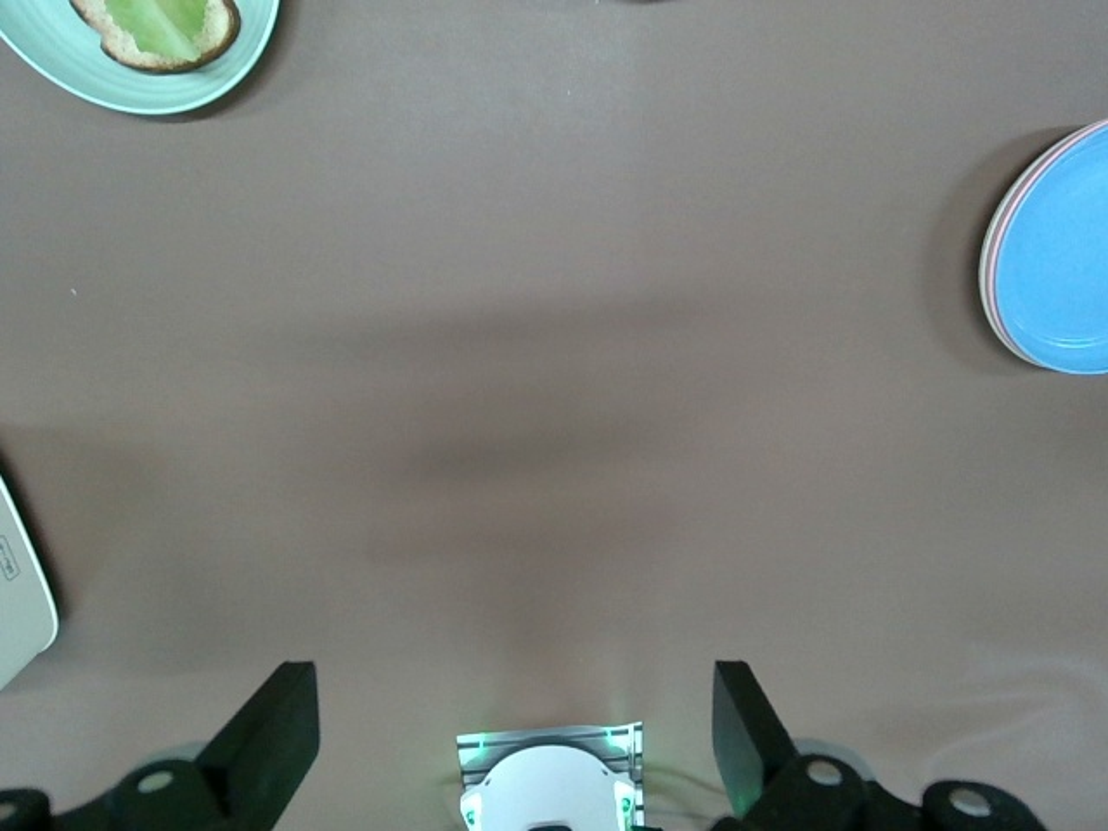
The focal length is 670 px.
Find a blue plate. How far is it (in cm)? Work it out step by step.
Pixel: (1048, 281)
Opposite edges: (1047, 163), (1047, 366)
Size in the image = 366 - 163 = 203 px
Physical size ≈ 16.5 cm
Depth = focal length × physical size / size in the image = 670 × 16.5 / 203 = 54.5 cm
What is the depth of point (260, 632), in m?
0.629
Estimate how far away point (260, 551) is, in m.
0.599
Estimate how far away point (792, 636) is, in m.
0.668
